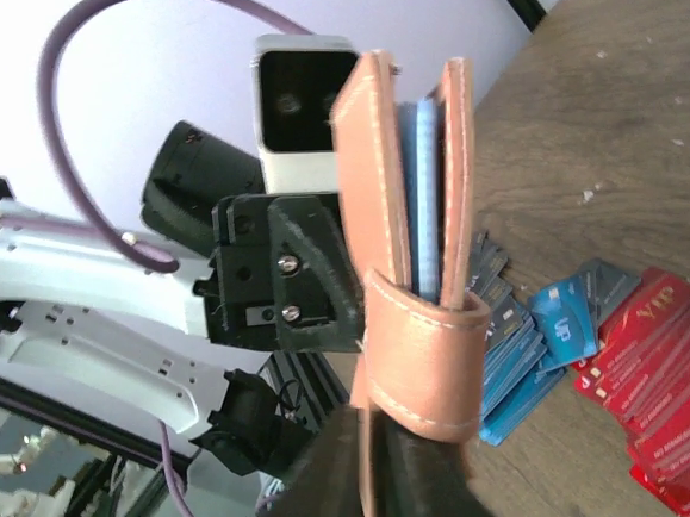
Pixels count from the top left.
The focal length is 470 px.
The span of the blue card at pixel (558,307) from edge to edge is 4.2 centimeters.
